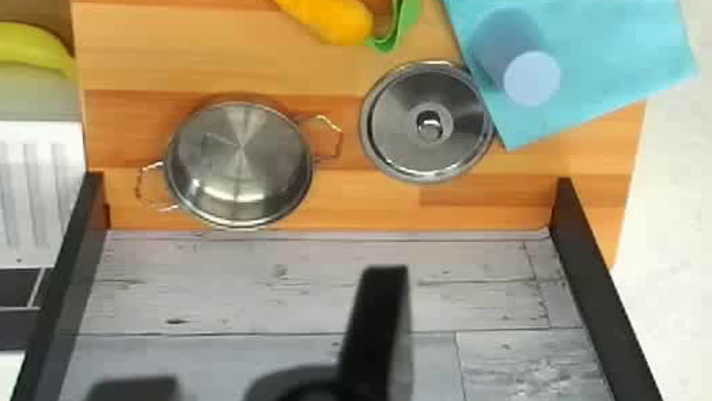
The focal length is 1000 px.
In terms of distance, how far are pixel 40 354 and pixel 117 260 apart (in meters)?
0.131

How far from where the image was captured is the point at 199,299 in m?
0.685

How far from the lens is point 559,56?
2.080 ft

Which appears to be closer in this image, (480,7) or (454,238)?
(480,7)

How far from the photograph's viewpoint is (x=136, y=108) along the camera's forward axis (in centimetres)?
70.5

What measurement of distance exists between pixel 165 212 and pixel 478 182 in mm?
226

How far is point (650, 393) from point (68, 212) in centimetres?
44.0

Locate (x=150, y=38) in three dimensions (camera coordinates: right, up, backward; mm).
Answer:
(-131, 106, -680)

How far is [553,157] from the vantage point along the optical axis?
2.380 feet

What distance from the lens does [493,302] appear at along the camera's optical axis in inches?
26.16

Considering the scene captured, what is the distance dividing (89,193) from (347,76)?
19.4cm

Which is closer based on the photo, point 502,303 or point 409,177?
point 502,303

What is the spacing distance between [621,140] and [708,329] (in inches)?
34.05

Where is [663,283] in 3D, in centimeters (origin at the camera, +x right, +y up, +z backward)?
(45.3, -12.3, -142.4)

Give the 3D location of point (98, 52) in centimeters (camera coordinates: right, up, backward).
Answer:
(-16.4, 9.7, -68.4)

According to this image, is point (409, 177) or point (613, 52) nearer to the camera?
point (613, 52)

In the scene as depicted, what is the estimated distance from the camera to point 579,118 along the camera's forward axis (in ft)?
2.155

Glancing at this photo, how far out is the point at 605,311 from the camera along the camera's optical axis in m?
0.603

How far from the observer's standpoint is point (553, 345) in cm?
61.9

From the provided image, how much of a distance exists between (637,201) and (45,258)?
2.766ft

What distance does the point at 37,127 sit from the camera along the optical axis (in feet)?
2.364
